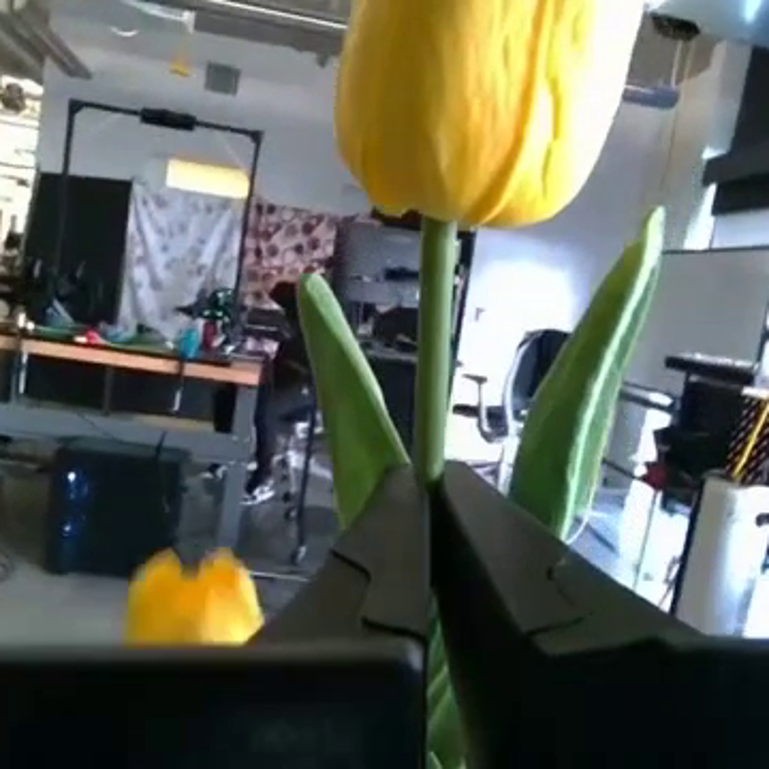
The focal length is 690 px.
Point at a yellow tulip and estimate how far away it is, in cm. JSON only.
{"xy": [481, 97], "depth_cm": 8.9}
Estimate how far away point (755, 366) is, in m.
1.87
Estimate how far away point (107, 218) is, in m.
3.88
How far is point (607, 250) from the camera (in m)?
4.54
